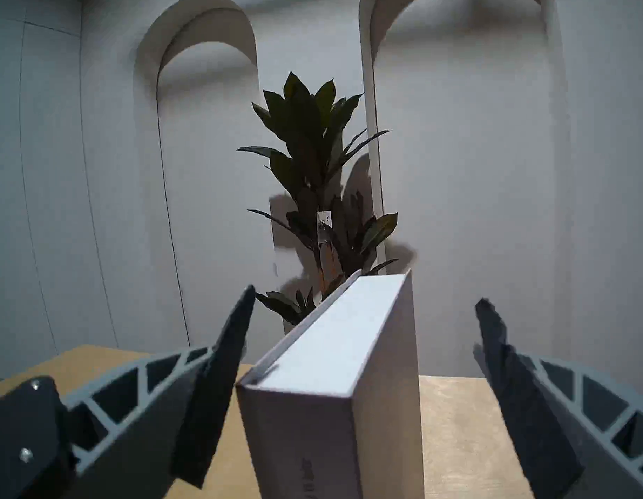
Operator: Could you check if the spot at pixel (294,295) is closer to the camera than 2.7 ft? (yes/no)
Robot: No.
Operator: Could you check if the spot at pixel (430,348) is closer to the camera than 3 ft? (yes/no)
Robot: No.
Operator: Could you check if the spot at pixel (324,60) is closer to the camera than 8 ft? (yes/no)
Robot: Yes.
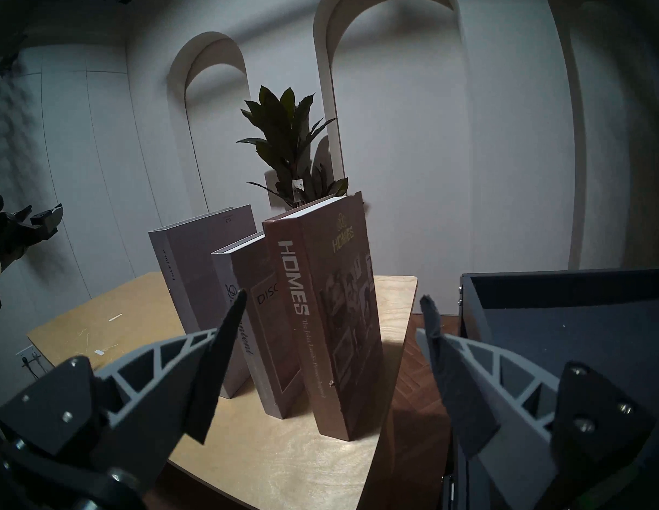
Operator: Could you check if the spot at pixel (403,414) is closer to the camera than 2 ft? (yes/no)
Robot: No.
Operator: Could you check if the spot at pixel (241,396) is closer to the camera than 0.83 ft? (yes/no)
Robot: No.
Operator: Could you check if the spot at pixel (413,189) is closer to the camera than 10 ft? (yes/no)
Robot: Yes.
